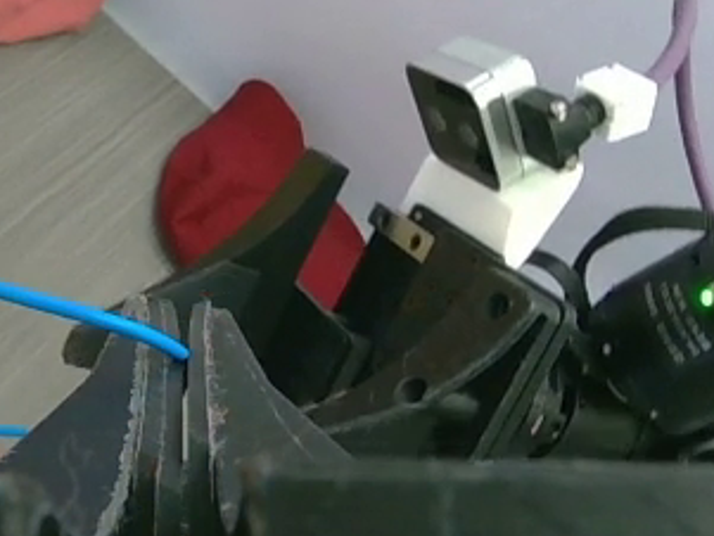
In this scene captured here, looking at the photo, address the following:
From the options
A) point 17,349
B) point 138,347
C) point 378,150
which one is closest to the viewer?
point 138,347

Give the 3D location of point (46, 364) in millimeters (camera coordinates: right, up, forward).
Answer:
(-214, -67, 625)

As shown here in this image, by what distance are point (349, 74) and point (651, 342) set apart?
21.14 inches

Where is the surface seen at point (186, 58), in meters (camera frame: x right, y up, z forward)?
(-0.161, 0.198, 0.860)

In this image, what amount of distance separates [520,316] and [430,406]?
3.5 centimetres

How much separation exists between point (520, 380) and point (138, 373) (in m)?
0.184

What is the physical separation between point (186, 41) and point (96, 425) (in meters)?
0.822

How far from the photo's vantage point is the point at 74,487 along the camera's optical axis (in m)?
0.071

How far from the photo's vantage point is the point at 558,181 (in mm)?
315

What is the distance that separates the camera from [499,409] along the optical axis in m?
0.271

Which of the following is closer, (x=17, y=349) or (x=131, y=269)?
(x=17, y=349)

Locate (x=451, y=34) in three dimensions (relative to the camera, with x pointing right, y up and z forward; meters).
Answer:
(0.075, 0.189, 0.764)

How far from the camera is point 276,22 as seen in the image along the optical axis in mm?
822

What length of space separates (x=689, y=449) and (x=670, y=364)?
0.192ft

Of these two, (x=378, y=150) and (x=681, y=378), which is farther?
(x=378, y=150)

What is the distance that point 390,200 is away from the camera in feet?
2.887

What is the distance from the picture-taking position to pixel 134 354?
0.357ft

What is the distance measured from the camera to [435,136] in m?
0.326

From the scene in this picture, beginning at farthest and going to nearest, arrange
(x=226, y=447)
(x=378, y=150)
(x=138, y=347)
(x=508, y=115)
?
1. (x=378, y=150)
2. (x=508, y=115)
3. (x=138, y=347)
4. (x=226, y=447)

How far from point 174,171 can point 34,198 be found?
0.121m

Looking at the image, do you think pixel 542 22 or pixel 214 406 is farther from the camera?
pixel 542 22

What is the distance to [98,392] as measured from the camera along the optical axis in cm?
9.6

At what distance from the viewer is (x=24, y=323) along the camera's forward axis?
631 mm
